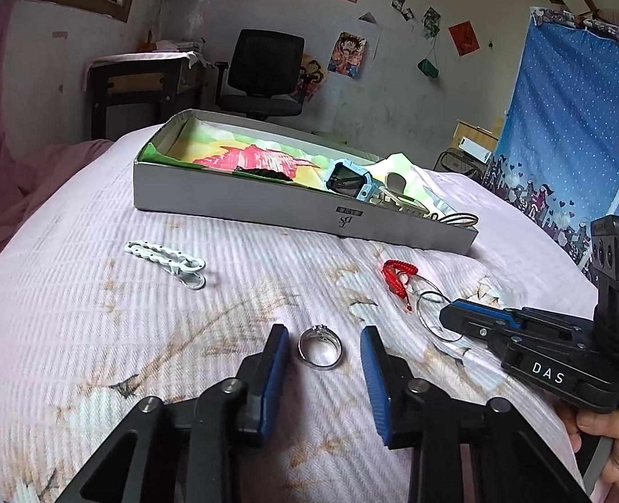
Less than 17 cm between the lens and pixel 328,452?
Yes.
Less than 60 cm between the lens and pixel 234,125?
Yes.
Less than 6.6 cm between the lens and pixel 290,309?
No.
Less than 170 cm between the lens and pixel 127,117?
Yes.
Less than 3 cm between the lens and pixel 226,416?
No.
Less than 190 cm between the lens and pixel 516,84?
Yes.
